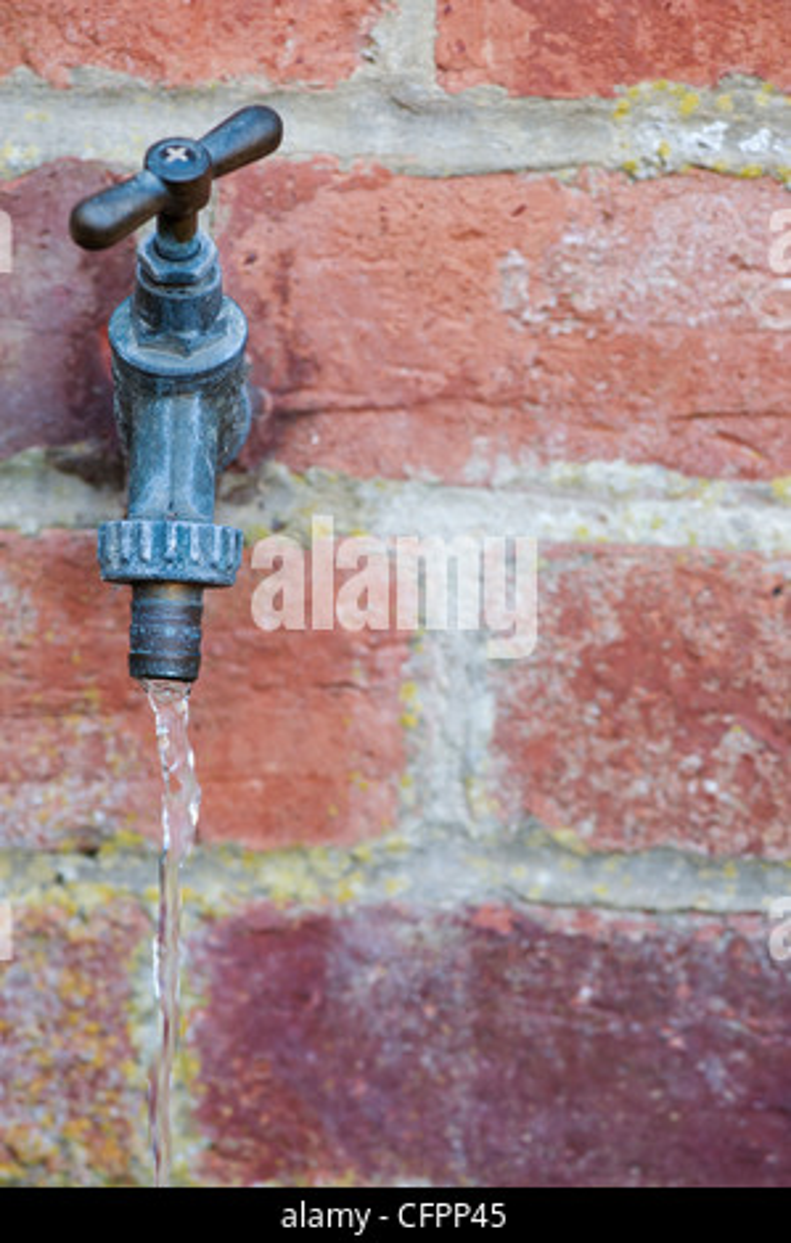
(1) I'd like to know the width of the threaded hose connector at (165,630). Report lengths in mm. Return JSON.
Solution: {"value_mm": 15}
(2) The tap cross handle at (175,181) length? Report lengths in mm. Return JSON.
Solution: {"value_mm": 49}
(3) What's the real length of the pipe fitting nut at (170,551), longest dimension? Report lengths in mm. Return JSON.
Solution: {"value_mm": 31}
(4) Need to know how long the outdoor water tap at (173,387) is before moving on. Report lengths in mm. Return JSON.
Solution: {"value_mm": 122}
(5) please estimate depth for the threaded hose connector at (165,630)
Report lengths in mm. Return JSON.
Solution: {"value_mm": 413}
